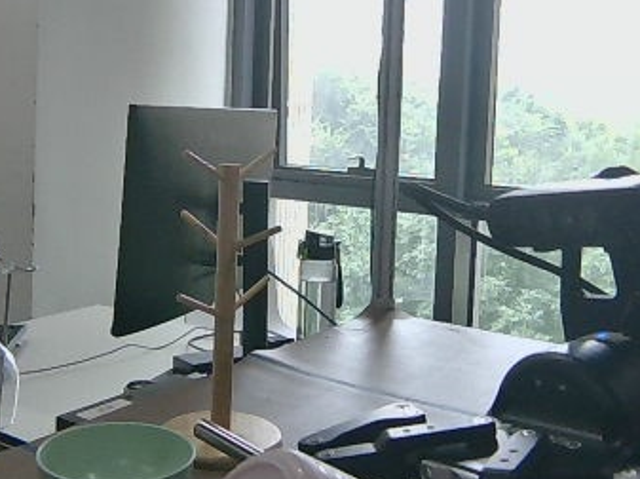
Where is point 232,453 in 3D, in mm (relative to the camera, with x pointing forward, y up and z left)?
(812, -192, 79)

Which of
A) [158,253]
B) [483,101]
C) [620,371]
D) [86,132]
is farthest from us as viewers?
[483,101]

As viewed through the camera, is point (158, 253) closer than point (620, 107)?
Yes

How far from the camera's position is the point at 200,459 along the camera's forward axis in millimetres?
882

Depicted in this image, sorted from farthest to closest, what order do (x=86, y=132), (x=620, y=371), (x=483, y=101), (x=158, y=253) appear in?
1. (x=483, y=101)
2. (x=86, y=132)
3. (x=158, y=253)
4. (x=620, y=371)

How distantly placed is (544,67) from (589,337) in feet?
8.596

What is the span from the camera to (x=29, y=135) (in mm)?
2442

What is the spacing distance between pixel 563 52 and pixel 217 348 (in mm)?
2200

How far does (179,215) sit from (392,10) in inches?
20.39

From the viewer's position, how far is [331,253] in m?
1.568

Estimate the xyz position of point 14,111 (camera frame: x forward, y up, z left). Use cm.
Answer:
(245.3, 36.3, 86.7)

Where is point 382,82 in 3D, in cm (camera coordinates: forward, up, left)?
(150.3, 26.8, -10.7)

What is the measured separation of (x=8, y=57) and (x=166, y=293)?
4.741 feet

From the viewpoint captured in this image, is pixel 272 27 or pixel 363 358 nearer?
pixel 363 358

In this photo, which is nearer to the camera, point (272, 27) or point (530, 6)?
point (530, 6)

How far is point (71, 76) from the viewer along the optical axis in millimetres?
2544

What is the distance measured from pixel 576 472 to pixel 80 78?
2475 mm

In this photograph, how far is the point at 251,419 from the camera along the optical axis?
3.276 feet

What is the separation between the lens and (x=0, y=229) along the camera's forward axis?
252.6 centimetres

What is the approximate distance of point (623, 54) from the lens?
272.5 cm

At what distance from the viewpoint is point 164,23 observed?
9.485 ft

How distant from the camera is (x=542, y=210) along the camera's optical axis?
1.169 ft

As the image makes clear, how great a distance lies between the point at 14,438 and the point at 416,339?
2.029ft
